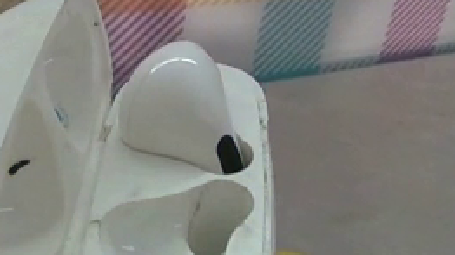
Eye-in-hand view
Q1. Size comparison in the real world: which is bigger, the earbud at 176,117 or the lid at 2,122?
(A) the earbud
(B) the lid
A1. B

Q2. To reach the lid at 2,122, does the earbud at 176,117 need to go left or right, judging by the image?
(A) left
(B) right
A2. A

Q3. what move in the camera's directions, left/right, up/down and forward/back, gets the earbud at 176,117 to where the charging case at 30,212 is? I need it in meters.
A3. Left: 0.014 m, then down: 0.008 m, then back: 0.012 m.

